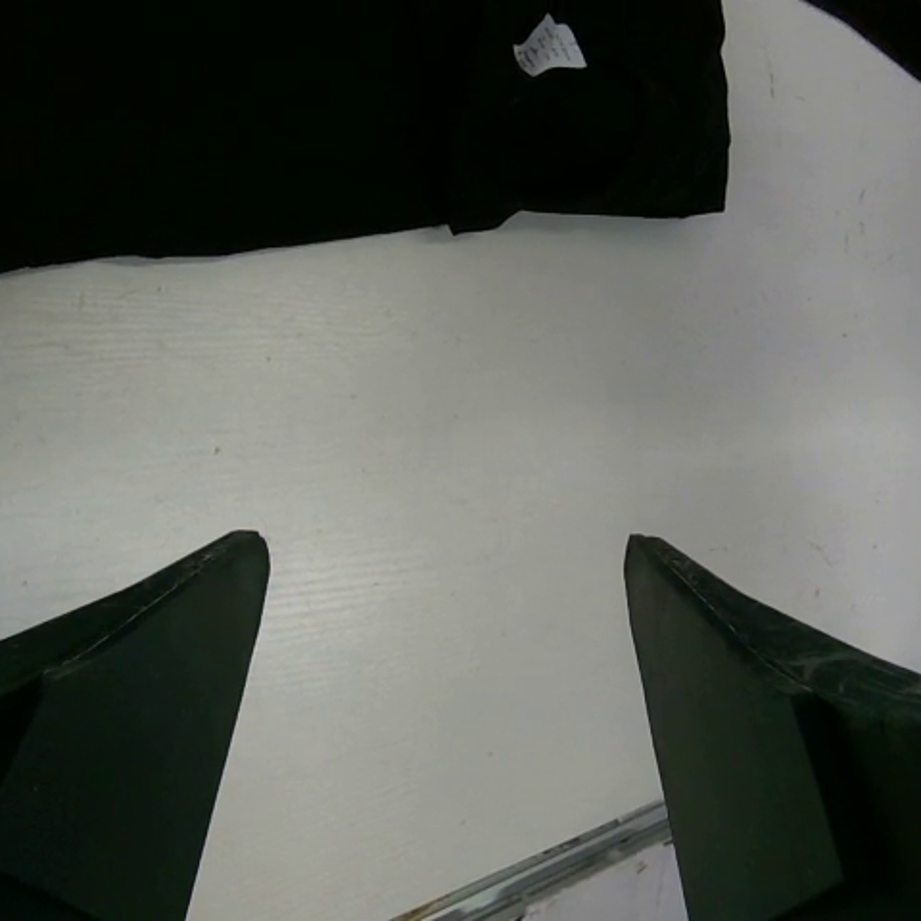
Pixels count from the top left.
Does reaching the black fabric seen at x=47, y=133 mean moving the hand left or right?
Easy: left.
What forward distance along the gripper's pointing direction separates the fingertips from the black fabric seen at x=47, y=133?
Something like 18.6 centimetres.
